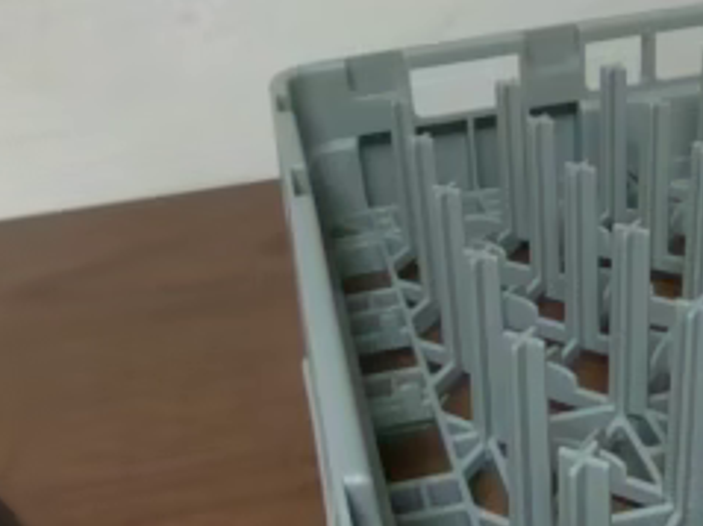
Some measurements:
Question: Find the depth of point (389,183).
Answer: The camera is 0.509 meters from point (389,183).

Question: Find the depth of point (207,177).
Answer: The camera is 0.618 meters from point (207,177).

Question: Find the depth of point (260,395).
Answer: The camera is 0.421 meters from point (260,395).

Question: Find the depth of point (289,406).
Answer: The camera is 0.409 meters from point (289,406).

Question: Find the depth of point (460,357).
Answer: The camera is 0.395 meters from point (460,357).

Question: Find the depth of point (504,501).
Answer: The camera is 0.326 meters from point (504,501).

